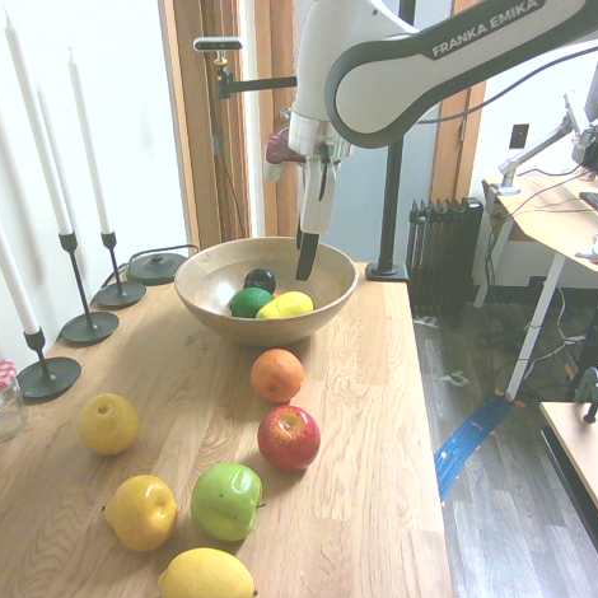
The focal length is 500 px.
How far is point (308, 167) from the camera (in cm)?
60.4
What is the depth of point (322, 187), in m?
0.580
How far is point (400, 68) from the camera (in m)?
0.452
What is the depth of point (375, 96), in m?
0.465
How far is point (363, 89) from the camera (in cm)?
46.8
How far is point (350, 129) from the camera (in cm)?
49.5
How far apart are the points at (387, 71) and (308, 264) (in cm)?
29.3
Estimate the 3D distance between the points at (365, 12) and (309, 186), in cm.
18.8
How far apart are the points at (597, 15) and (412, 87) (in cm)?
13.9
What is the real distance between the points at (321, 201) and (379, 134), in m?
0.124
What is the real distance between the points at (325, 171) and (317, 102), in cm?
8.7
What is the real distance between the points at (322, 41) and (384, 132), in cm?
14.8
